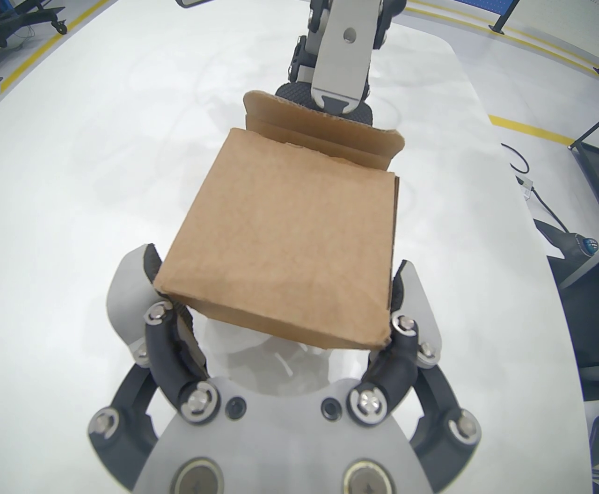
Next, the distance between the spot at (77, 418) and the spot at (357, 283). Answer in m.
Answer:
0.164 meters.
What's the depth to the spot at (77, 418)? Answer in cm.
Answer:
11.1 centimeters.
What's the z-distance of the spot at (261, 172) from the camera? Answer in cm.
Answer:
9.7 centimeters.
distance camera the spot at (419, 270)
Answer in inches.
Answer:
6.9 inches.
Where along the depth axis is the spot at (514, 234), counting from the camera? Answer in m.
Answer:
0.205 meters.
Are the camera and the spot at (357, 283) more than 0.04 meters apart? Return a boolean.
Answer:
True
